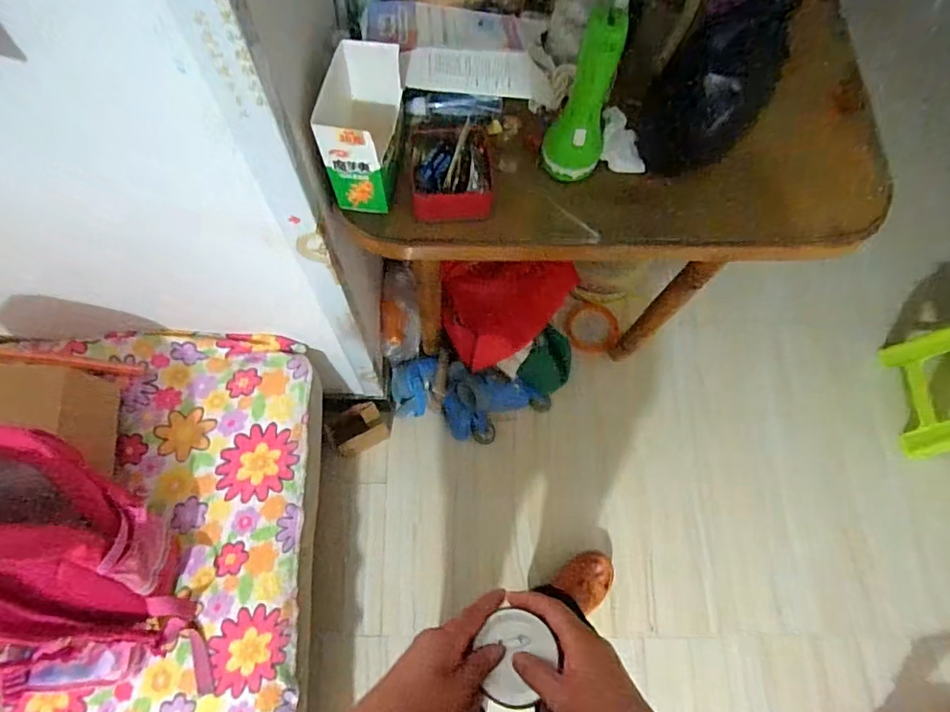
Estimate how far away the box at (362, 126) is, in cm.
65.3
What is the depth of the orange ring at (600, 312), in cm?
140.0
